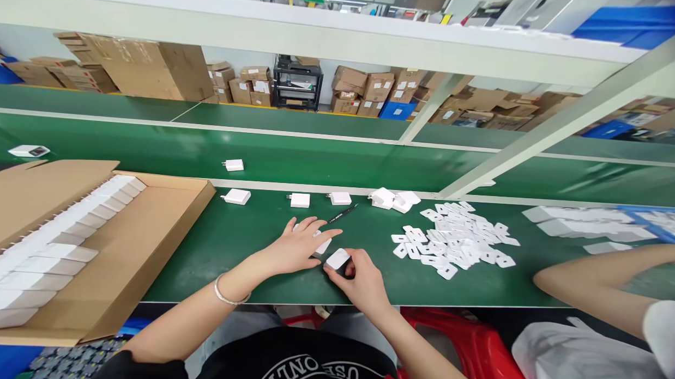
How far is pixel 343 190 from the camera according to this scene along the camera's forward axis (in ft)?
1.743

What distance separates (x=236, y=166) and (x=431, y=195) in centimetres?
67.3

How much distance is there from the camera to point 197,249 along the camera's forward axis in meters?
0.341

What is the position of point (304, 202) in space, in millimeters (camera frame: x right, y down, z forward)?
(-95, 48, 480)

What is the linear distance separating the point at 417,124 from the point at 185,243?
101.3 centimetres

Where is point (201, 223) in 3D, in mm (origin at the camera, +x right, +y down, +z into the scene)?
(-338, 114, 383)

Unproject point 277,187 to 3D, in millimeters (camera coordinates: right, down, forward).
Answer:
(-174, -9, 475)

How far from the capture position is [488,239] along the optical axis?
22.06 inches

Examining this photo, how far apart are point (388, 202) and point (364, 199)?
69 mm

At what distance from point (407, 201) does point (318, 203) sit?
0.259 metres

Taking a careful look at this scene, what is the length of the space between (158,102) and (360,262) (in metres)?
1.440

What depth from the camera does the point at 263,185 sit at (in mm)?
473

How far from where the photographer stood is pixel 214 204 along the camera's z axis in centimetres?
43.0

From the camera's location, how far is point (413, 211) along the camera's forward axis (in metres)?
0.576

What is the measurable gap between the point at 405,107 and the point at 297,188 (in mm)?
3239

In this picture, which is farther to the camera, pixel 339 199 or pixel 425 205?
pixel 425 205

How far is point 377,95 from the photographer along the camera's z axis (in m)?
2.664

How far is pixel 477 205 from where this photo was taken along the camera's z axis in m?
0.678

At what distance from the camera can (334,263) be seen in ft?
1.140
